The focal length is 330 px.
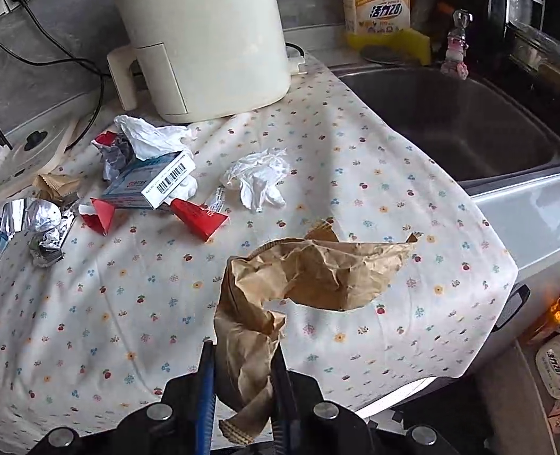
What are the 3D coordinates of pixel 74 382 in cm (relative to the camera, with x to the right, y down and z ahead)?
(-16.5, 12.4, 20.5)

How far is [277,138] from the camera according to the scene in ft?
1.271

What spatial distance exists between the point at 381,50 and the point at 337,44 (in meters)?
0.097

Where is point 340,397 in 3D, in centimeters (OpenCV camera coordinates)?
(6.1, 15.6, 27.3)

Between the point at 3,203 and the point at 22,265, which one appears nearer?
the point at 22,265

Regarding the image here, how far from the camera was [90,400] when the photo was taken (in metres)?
0.200

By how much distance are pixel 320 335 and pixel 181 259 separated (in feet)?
0.456

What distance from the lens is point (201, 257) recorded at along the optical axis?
0.278 metres

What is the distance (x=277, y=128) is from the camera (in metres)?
0.403

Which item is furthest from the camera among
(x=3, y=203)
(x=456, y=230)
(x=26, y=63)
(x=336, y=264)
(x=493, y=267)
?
(x=26, y=63)

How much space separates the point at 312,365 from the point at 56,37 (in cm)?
68.0

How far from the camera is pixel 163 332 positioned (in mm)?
232

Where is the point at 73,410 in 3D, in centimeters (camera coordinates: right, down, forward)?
(-17.2, 15.2, 20.2)

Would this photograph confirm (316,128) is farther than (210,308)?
Yes

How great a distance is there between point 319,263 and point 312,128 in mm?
288

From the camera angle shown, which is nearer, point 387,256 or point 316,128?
point 387,256

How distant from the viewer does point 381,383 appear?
27.7 cm

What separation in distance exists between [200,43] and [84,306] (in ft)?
1.058

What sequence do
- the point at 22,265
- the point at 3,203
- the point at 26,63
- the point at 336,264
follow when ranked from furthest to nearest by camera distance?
1. the point at 26,63
2. the point at 3,203
3. the point at 22,265
4. the point at 336,264

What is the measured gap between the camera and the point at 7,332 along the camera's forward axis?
0.790ft

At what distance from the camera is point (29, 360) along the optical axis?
0.701ft

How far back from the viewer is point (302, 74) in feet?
1.588

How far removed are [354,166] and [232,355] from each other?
0.827 feet
